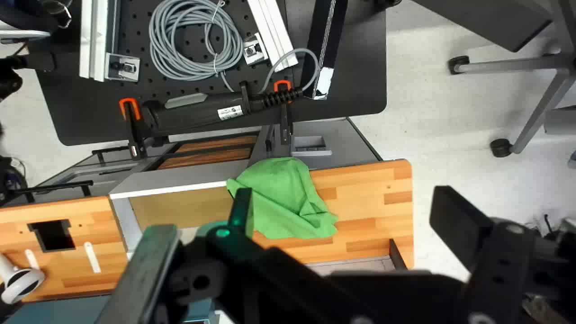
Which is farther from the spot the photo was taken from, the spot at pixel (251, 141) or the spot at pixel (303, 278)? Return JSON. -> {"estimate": "spot at pixel (251, 141)"}
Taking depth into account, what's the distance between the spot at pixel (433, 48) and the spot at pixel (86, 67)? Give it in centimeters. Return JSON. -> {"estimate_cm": 109.4}
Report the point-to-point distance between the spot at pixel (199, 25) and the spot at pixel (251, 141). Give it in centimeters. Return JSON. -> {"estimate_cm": 65.1}
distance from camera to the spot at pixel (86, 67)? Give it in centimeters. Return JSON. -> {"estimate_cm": 54.7}
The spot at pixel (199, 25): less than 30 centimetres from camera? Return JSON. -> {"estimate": false}
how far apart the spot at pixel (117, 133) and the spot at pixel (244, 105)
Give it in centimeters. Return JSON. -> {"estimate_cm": 26.0}
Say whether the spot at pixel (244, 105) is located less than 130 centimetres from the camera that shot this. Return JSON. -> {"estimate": true}
